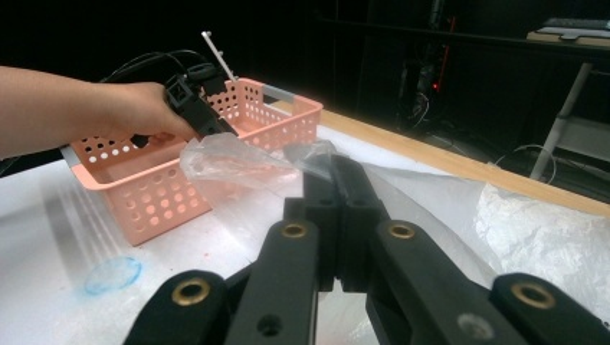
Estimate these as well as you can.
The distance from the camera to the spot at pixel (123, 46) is 1.0 metres.
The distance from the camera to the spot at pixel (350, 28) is 1.3 metres.
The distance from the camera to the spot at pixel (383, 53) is 1.5 metres.
